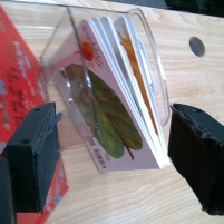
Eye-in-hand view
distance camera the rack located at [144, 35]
11.1 inches

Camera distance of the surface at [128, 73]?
10.5 inches

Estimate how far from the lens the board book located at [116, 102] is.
10.6 inches

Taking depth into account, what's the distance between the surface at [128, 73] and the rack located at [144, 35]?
2.0 inches

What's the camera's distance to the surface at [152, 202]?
15.8 inches

